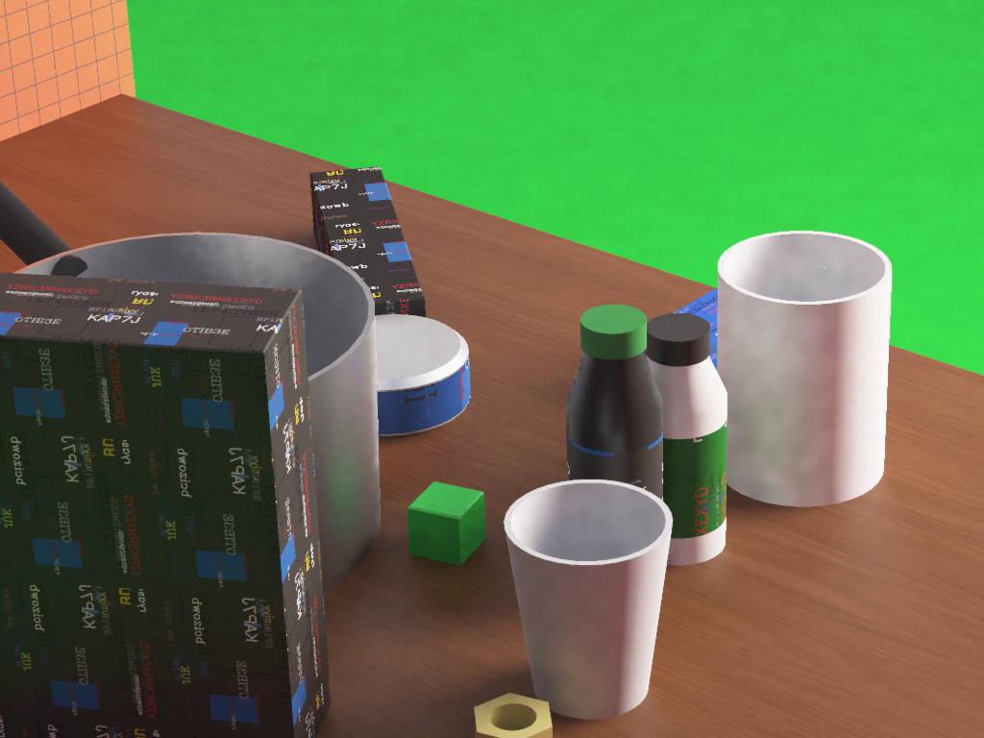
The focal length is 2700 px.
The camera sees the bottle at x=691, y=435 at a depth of 49.6 inches.
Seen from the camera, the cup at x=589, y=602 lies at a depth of 45.0 inches.
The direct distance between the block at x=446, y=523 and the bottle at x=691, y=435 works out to 4.9 inches.
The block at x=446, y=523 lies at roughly 50.7 inches from the camera.
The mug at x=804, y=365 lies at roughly 51.2 inches from the camera.
